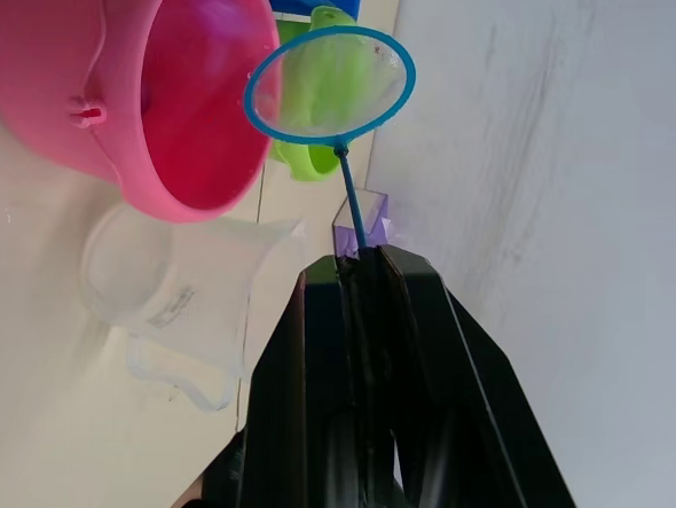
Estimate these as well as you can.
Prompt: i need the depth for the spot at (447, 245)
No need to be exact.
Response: The spot at (447, 245) sits about 83 cm away.

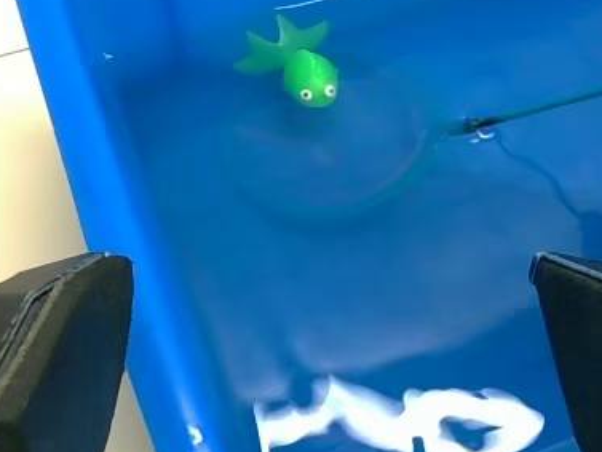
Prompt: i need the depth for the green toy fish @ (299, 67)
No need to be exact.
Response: The green toy fish @ (299, 67) sits about 20 cm away.

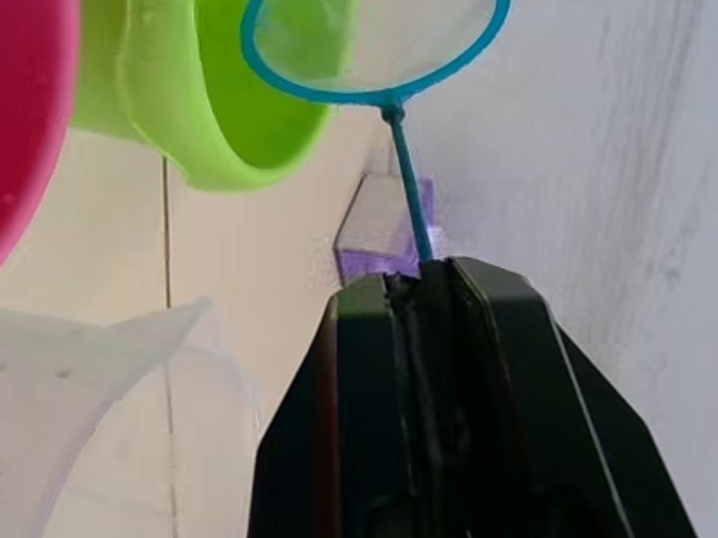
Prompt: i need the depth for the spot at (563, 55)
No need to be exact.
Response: The spot at (563, 55) sits about 67 cm away.

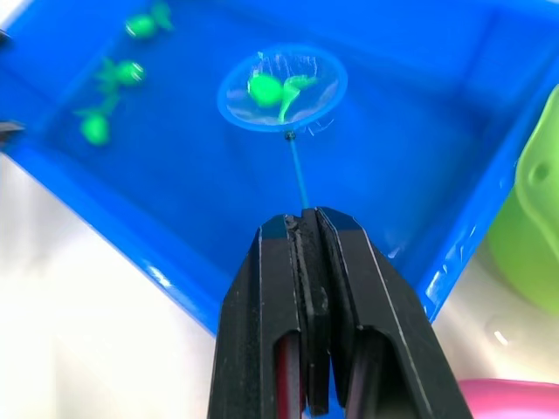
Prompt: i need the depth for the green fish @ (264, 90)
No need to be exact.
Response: The green fish @ (264, 90) sits about 20 cm away.

